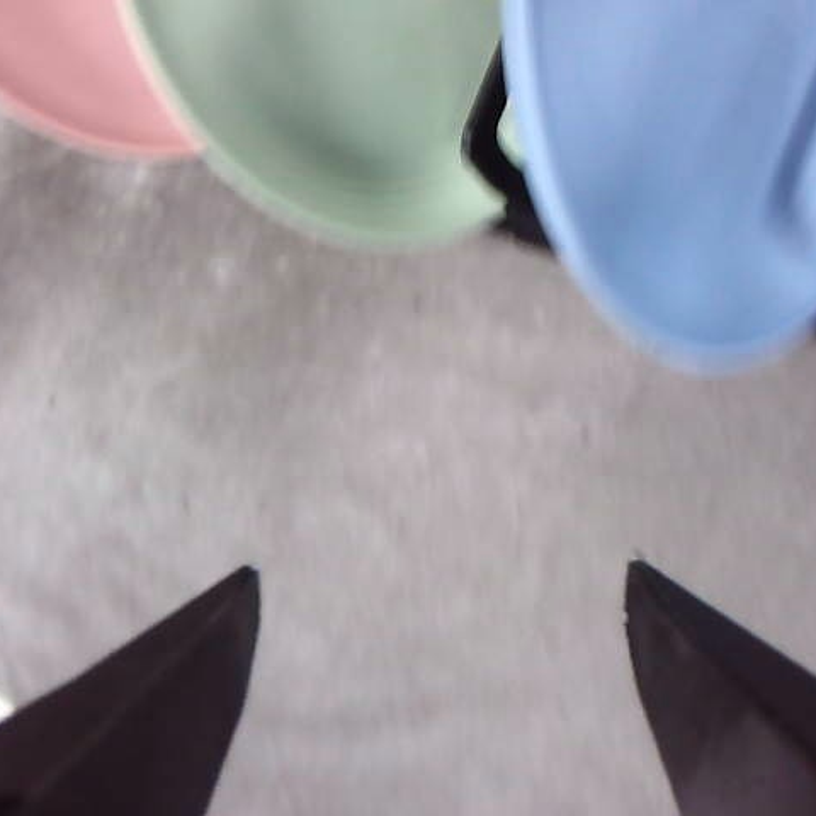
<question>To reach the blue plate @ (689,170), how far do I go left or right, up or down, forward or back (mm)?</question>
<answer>right 81; up 53; forward 157</answer>
